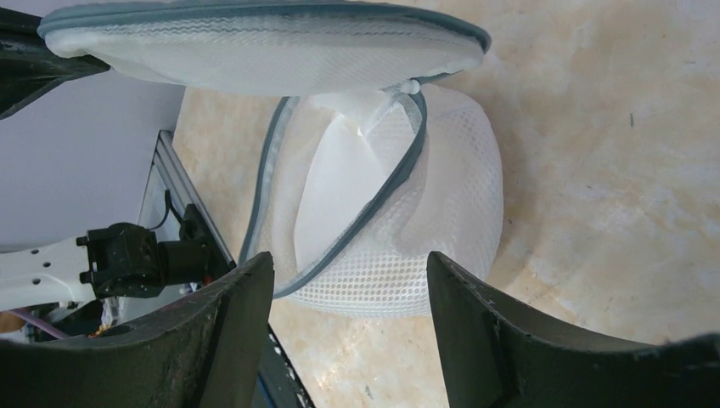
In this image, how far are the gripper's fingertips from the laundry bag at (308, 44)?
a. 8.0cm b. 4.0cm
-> a
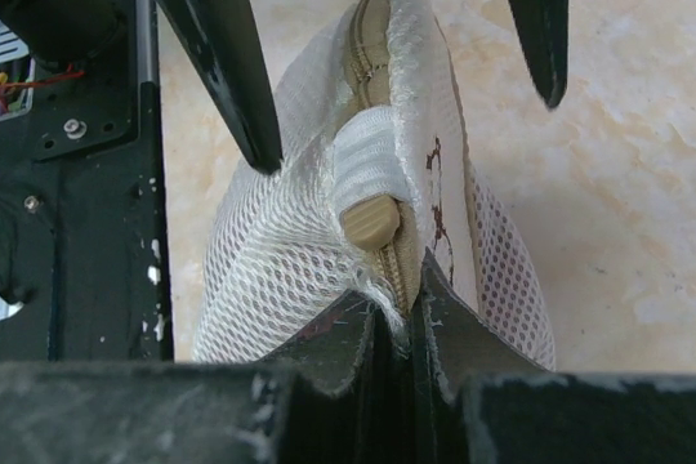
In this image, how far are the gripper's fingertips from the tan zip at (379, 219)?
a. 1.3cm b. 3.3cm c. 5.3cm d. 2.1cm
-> c
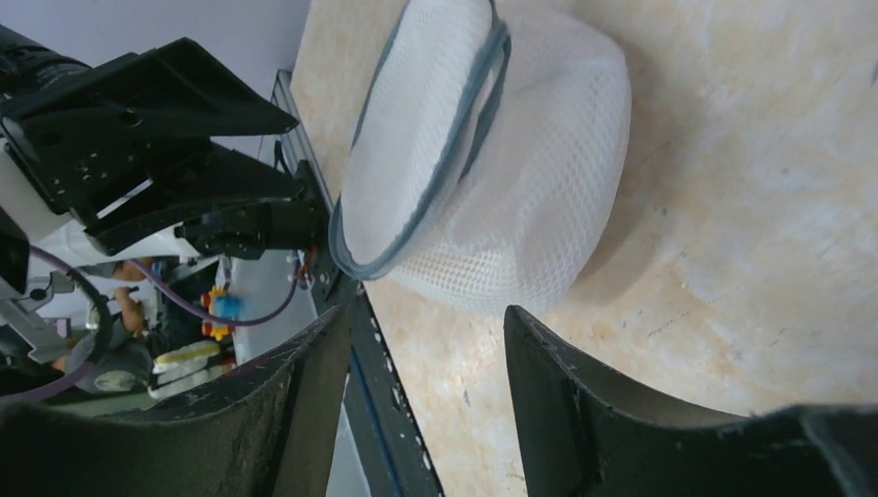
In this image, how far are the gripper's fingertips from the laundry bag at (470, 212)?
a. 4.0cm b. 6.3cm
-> b
